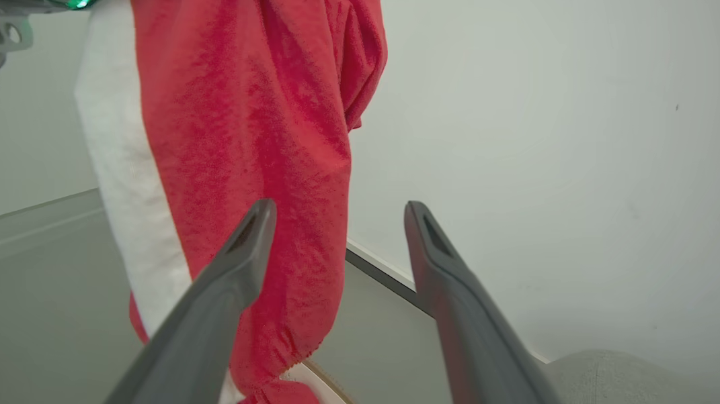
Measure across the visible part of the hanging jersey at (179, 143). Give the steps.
Real span ≈ 10.1 cm
Edges: (83, 125), (350, 175)
Apparent span = √((350 − 83)² + (175 − 125)²) = 272 px
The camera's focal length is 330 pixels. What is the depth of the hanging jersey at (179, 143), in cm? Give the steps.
Depth = focal length × real span / apparent span = 330 × 10.1 / 272 = 12.3 cm
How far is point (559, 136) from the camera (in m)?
0.544
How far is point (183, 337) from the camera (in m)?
0.064
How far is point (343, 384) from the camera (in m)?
0.644
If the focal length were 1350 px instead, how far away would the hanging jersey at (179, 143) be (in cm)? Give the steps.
Depth = focal length × real span / apparent span = 1350 × 10.1 / 272 = 50.1 cm
